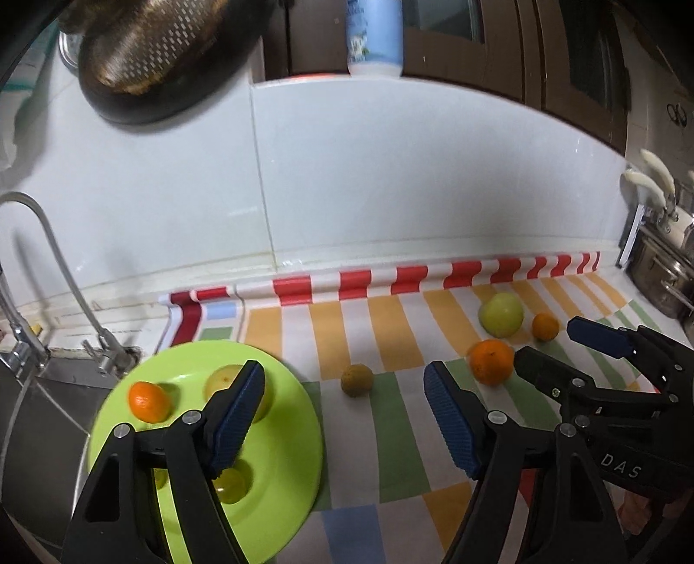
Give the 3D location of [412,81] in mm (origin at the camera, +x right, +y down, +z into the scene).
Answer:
(68, -211, 195)

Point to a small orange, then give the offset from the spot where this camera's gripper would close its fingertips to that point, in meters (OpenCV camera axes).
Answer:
(148,401), offset (-0.160, 0.052, 0.032)

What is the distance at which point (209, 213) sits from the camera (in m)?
0.253

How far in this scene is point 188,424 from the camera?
2.64 inches

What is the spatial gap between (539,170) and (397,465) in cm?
37.9

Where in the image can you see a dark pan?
(165, 57)

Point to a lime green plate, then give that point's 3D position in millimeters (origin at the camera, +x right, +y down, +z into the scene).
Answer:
(286, 451), at (-41, 111, 162)

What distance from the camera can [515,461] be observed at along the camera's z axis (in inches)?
1.99

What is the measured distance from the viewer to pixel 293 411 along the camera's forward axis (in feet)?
0.610

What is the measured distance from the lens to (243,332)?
0.913 ft

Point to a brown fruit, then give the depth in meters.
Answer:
(356, 380), 0.206 meters

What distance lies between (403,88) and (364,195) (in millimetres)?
125

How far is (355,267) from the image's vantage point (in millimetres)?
298

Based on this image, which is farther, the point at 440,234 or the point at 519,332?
the point at 440,234

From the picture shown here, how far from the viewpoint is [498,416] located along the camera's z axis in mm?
70

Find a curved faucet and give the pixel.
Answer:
(70, 280)

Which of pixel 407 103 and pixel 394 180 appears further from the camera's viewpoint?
pixel 394 180

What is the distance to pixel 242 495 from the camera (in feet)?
0.445

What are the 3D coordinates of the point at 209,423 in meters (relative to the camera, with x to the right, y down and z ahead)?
(-0.043, 0.041, 0.070)

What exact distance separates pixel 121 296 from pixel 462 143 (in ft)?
1.560

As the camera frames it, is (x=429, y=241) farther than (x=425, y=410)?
Yes

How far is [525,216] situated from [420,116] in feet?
0.682
